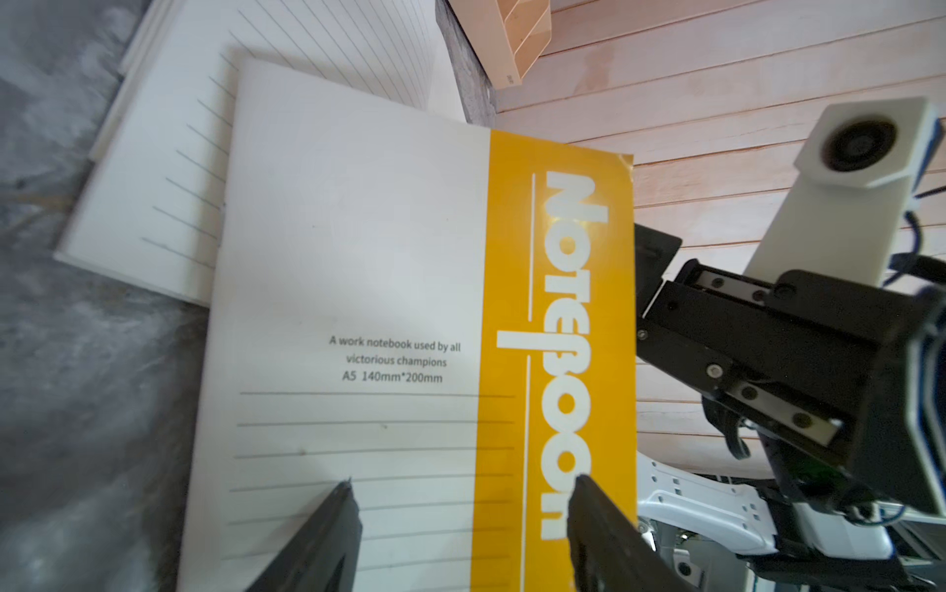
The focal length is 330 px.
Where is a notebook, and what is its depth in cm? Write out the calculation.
Position in the image: (419, 362)
Opposite edges: (209, 324), (634, 375)
Span in pixels = sqrt((634 - 209)^2 + (375 - 324)^2) = 428 px
Real span: about 13.6 cm
Depth = focal length * real span / span in pixels = 330 * 13.6 / 428 = 10.5 cm
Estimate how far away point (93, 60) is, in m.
0.07
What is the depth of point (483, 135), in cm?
11.9
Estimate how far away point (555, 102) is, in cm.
57.3
